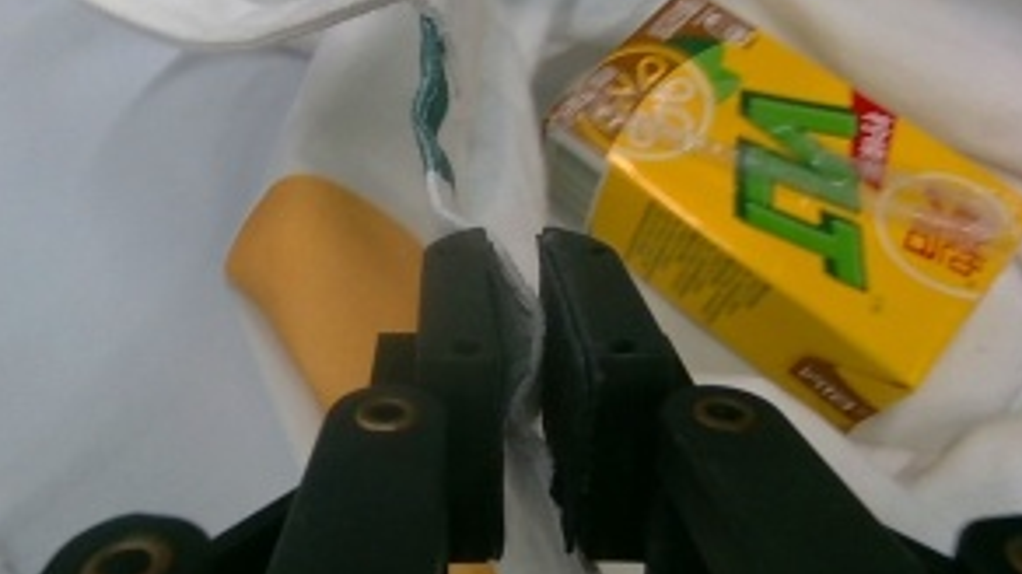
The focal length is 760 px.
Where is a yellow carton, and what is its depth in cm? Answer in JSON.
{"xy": [820, 232], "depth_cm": 17.8}
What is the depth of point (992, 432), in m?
0.179
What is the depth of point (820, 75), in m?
0.199
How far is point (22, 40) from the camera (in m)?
0.261
